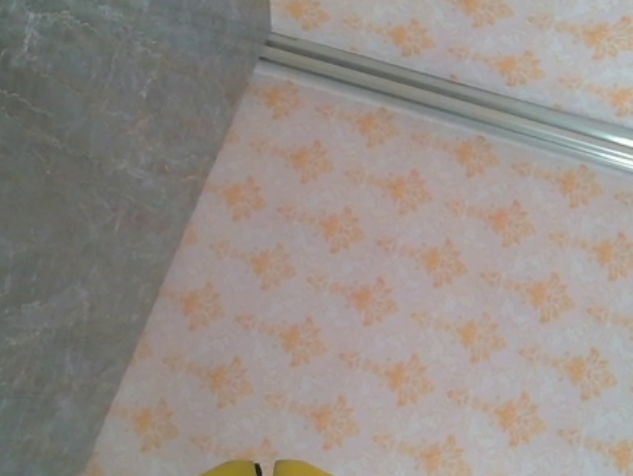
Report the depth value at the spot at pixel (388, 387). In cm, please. 62.8 cm from the camera.
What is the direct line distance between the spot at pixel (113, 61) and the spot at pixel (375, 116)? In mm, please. Roughly 432 mm.
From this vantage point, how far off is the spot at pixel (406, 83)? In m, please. I'd estimate 0.722 m.
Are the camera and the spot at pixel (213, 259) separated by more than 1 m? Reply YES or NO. NO.
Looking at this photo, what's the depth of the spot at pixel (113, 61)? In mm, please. That's 353 mm.
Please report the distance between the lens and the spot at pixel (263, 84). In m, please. It's roughly 0.744 m from the lens.
